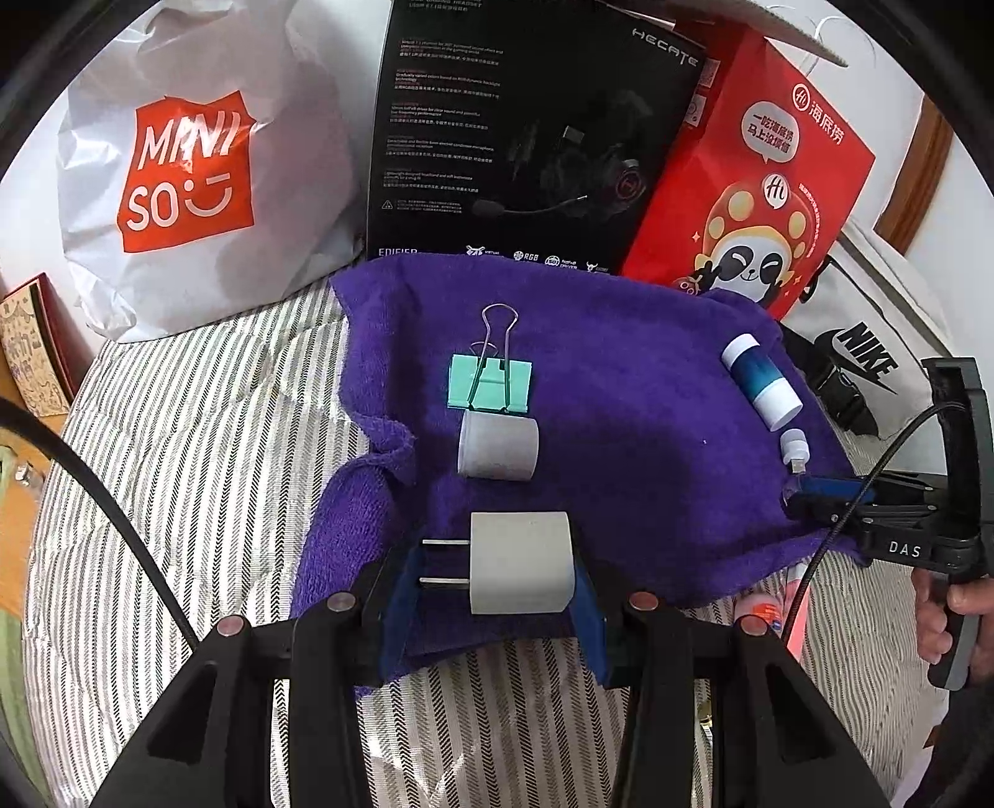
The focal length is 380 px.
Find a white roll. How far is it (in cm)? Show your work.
Pixel: (498, 447)
Edge pixels: (459, 442), (537, 453)
Size in pixels = √((537 - 459)² + (453 - 442)²) = 79 px
True size ≈ 3.3 cm
Depth = focal length · true size / size in pixels = 380 · 3.3 / 79 = 15.9 cm
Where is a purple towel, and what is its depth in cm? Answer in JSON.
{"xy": [668, 470], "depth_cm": 19.7}
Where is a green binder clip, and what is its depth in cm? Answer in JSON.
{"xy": [481, 383], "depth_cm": 18.9}
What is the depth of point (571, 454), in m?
0.191
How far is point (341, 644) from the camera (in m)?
0.065
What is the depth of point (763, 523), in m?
0.189
